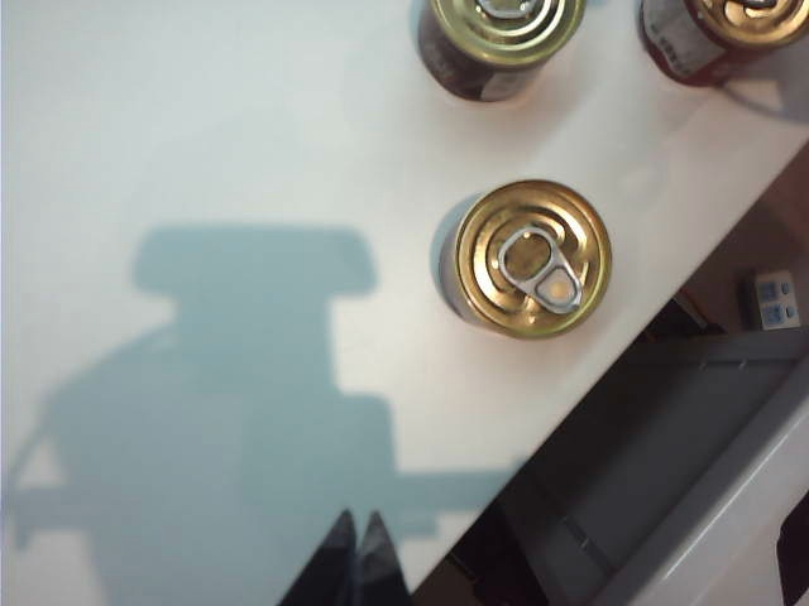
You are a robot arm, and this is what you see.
| the can located at column 526, row 259 offset from gripper (L/R) | 4.6 cm to the right |
| the can located at column 526, row 259 distance to camera | 19.4 cm |
